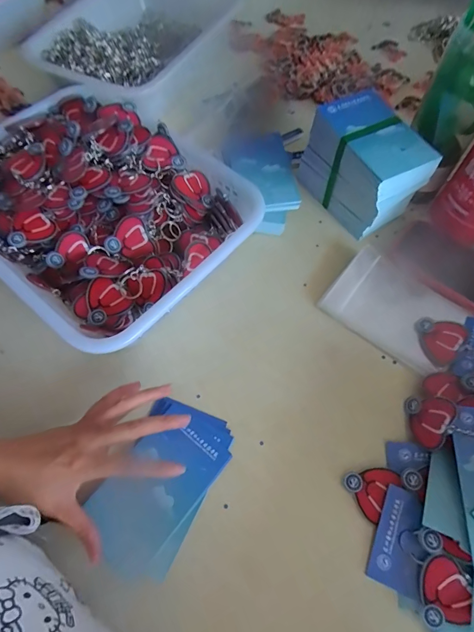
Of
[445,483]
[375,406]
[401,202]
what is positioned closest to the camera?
[445,483]

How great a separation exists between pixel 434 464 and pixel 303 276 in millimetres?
247

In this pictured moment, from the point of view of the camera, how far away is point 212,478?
1.124 ft

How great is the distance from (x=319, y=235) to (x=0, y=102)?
23.50 inches

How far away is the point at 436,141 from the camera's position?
1.393ft

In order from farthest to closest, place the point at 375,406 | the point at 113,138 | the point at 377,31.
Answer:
the point at 377,31, the point at 113,138, the point at 375,406

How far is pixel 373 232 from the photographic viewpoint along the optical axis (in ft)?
1.586

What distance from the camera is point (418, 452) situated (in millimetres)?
348

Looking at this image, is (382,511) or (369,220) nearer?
(382,511)

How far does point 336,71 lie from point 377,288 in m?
0.452

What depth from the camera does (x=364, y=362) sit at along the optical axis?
0.405 m

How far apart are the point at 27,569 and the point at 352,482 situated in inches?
10.83

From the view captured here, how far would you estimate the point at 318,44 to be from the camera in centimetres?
65.6

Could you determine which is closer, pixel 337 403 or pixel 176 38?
pixel 337 403

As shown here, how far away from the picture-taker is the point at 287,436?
36.9cm

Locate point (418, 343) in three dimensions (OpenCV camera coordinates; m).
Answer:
(0.207, 0.032, 0.404)

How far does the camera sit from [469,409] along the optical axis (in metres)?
0.345

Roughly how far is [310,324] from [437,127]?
0.272 metres

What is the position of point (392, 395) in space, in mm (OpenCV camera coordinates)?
(168, 86, 382)

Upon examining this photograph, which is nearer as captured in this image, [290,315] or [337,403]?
[337,403]

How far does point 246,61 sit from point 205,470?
2.242ft

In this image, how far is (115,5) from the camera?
62.6cm

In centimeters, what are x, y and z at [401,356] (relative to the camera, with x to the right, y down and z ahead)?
(18.6, 4.6, 40.1)
